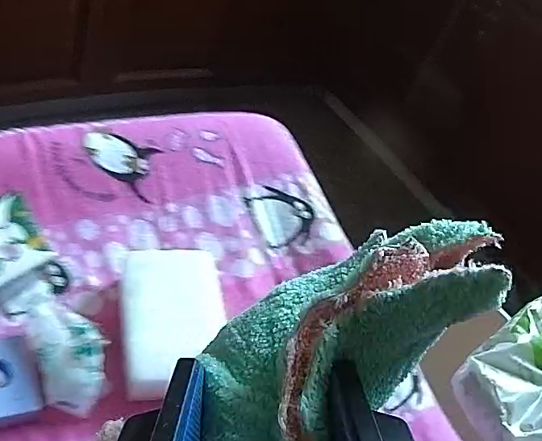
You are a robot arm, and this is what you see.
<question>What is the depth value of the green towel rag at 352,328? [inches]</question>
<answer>4.5 inches.</answer>
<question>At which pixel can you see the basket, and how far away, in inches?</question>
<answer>The camera can't see the basket from here.</answer>
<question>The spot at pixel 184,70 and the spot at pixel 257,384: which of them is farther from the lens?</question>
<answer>It's the spot at pixel 184,70.</answer>
